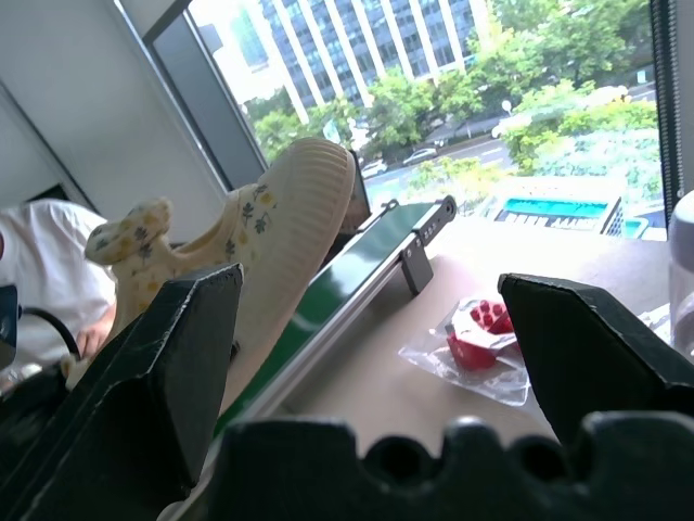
Along the viewing direction, how far away is the long green conveyor at x=358, y=288, in inches? A rough figure will do. Format: JSON
Answer: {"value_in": 19}
How far does point x=422, y=410 lie from the point of view of this shot, in inches? A rough figure will do. Format: JSON
Answer: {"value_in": 15}
Point x=642, y=484 is how far from the camera, in inches? A rough figure will do. Format: JSON
Answer: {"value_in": 2}
Could you estimate how far point x=422, y=350 is from the camera, in inches? A rough figure will do. Format: JSON
Answer: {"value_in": 17}
Pick the nearer of point x=538, y=313 and point x=171, y=348. Format: JSON
Answer: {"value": "point x=171, y=348"}
how far away is the long green conveyor at x=358, y=288 from point x=538, y=313
Answer in inches. A rough figure will do. Format: JSON
Answer: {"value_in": 16}
